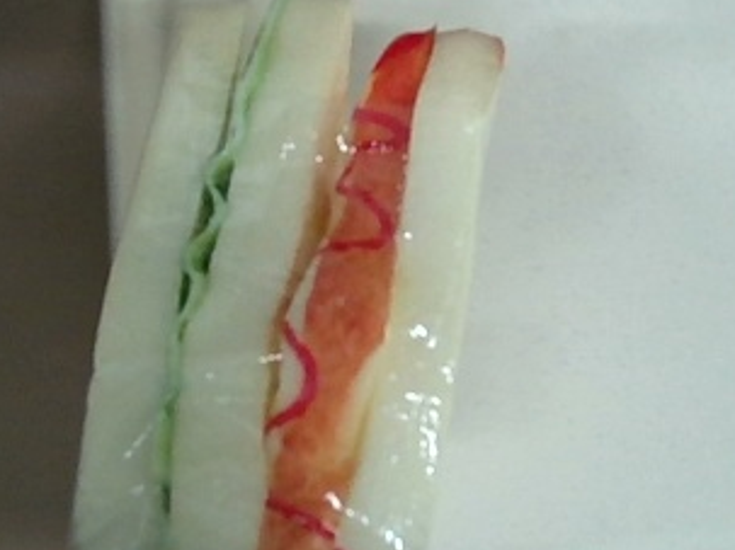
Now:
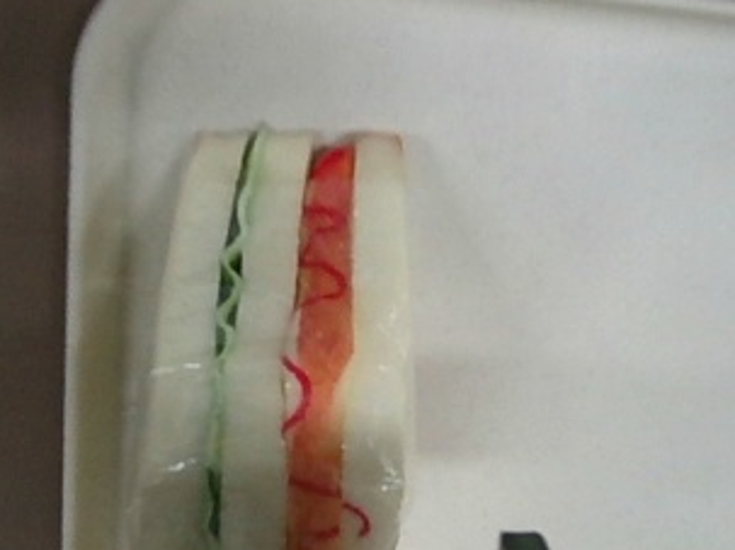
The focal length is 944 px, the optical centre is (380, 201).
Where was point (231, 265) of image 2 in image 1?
moved
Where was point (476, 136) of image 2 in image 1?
[556, 8]
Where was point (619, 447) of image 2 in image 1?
[715, 343]
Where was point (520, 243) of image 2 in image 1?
[606, 126]
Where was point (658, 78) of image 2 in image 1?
out of view
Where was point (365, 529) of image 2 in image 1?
moved
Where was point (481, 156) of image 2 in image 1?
[562, 30]
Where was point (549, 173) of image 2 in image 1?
[637, 46]
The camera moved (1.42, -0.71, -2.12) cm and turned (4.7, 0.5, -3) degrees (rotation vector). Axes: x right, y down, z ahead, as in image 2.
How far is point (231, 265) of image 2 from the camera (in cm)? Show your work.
Match in image 1: it moved, so can't triangulate
Estimated depth ≈ 18.2 cm
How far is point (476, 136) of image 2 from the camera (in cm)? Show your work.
Match in image 1: (556, 8)
Lens distortion: small
With the camera's turn undone = (556, 8) rotated by (-4.7, -0.5, 3) degrees = (553, 97)
Disparity in x = 553 - 476 = 77 px
Pixels from centre = 553 - 380 = 173 px
Depth = (focal length · move right - pixels from centre · move ahead) / disparity = (944 · 1.42 - 173 · (-2.12)) / 77 = (1340.48 - (-366.76)) / 77 = 1707.24 / 77 = 22.2 cm
